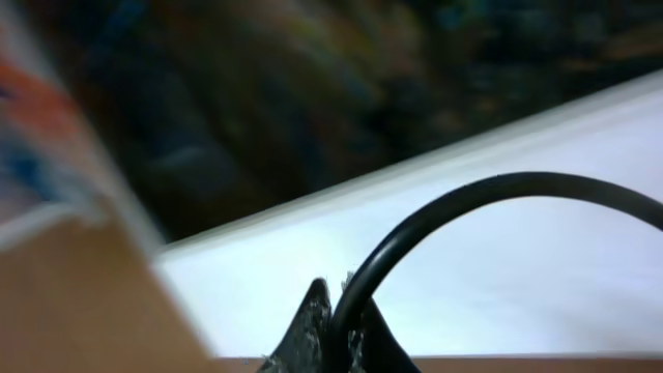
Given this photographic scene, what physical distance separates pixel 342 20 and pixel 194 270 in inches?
27.13

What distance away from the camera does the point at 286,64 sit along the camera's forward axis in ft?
2.384

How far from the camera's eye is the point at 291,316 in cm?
76.9

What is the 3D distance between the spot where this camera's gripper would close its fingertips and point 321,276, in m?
0.603

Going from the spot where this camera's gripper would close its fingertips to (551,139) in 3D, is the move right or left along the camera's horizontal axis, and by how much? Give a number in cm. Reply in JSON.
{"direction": "right", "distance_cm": 28.1}

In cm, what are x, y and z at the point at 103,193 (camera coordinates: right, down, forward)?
(-61.5, 2.2, 91.0)

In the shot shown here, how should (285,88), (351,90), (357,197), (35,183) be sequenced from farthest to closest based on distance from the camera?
(35,183), (285,88), (351,90), (357,197)

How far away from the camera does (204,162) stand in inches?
34.86

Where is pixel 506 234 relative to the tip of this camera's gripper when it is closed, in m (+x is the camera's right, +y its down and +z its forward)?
(0.261, 0.038, 0.397)

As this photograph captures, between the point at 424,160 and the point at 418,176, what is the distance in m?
0.027

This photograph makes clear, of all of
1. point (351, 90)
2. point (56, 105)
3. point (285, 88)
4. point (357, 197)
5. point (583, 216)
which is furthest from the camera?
point (56, 105)

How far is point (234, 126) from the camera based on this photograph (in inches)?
32.58

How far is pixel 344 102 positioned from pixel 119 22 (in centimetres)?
68.3

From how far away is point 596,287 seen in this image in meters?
0.473

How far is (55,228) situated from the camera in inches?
31.69

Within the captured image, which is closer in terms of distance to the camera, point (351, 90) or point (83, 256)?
point (351, 90)

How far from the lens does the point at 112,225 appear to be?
906 mm

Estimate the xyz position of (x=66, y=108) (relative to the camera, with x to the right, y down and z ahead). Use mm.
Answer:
(-685, -201, 871)

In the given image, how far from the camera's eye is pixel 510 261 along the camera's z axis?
505 millimetres

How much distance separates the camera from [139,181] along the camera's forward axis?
0.985 m

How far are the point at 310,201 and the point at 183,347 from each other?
2.222ft

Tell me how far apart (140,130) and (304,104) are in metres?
0.547

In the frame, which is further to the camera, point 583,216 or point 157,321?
point 157,321

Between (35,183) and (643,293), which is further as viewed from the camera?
(35,183)

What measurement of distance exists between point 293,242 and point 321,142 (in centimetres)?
22.1

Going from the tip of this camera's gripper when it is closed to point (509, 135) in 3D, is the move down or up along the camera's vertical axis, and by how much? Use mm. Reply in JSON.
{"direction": "up", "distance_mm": 101}

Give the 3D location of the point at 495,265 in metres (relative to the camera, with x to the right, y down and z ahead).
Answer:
(0.259, 0.125, 0.519)
